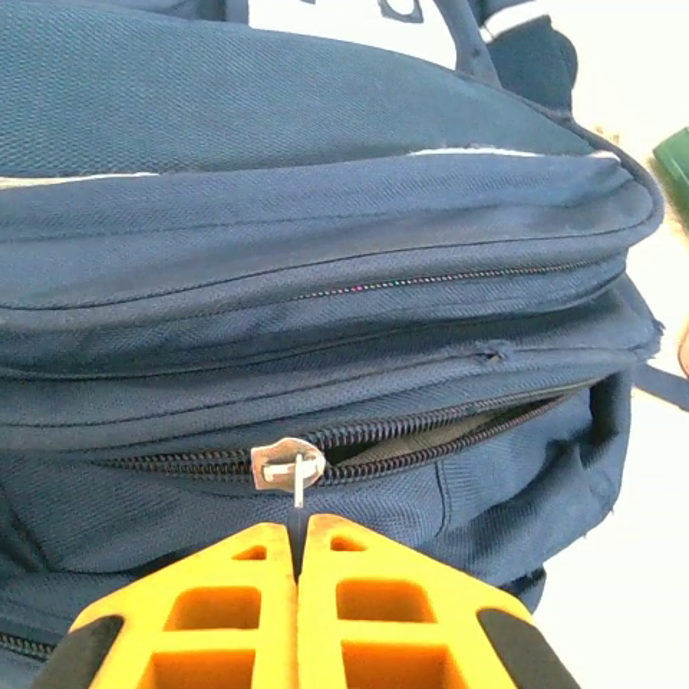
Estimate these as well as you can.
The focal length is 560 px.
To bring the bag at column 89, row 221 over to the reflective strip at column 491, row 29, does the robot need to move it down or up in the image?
Up.
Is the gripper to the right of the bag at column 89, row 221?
Yes.
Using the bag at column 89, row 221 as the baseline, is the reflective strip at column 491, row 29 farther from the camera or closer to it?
Farther.
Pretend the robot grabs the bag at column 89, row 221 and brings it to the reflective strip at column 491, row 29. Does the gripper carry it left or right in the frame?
Right.
